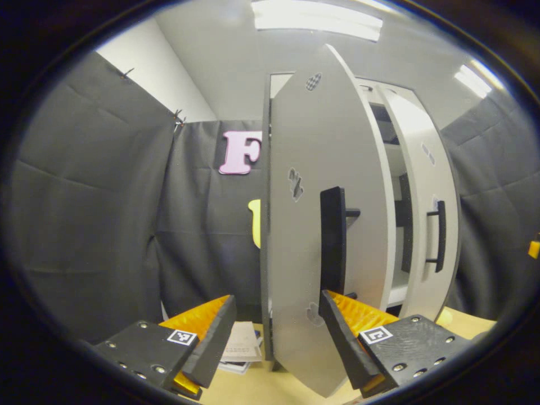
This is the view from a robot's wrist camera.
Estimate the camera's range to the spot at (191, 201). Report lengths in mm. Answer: 902 mm
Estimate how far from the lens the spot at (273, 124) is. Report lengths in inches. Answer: 16 in
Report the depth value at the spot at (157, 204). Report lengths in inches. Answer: 33 in
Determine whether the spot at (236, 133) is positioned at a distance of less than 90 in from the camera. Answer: yes
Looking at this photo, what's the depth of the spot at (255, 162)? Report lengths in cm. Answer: 102 cm
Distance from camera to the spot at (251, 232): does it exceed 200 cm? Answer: no
